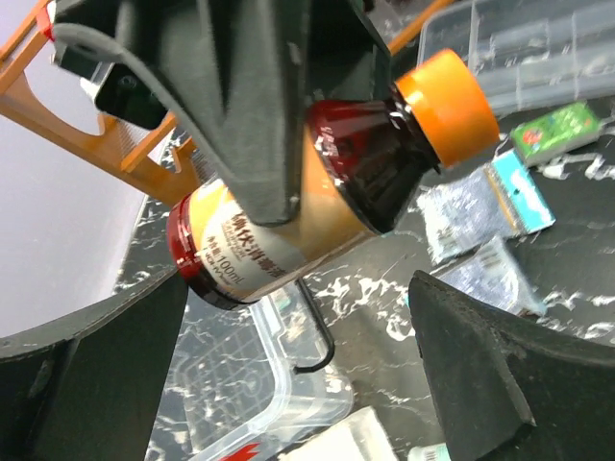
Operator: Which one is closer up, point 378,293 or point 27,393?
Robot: point 27,393
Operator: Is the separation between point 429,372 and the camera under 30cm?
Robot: yes
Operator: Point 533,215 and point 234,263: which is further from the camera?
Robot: point 533,215
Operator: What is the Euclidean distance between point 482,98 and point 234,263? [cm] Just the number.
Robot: 7.9
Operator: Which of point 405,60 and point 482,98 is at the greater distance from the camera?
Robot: point 405,60
